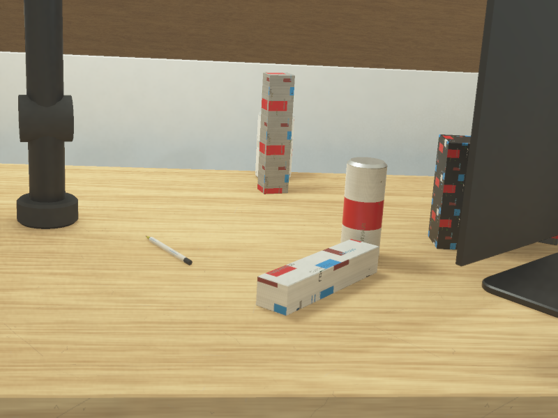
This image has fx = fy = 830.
(1) Which is farther away in this picture, the box at (275, 132) or the pen at (170, 251)? Tell me briefly.
Solution: The box, it's more distant.
(2) Which has the larger depth value, the can at (364, 200) or the point at (296, 131)? Tell me briefly.
Solution: The point at (296, 131) is more distant.
(3) Depth to the point at (469, 265), please. (Unit: inches) Tell me briefly.
Solution: Looks like 43.8 inches.
(4) The point at (439, 196) and the point at (384, 413): which one is nearer to the camera? Tell me briefly.
Solution: It's the point at (384, 413).
(5) What's the distance from my viewpoint to the point at (32, 262) in inches? Tell me briefly.
Solution: About 40.6 inches from the camera.
(6) Could you estimate how far the point at (116, 102) is from the camera in inches? Tell me briefly.
Solution: Roughly 65.3 inches.
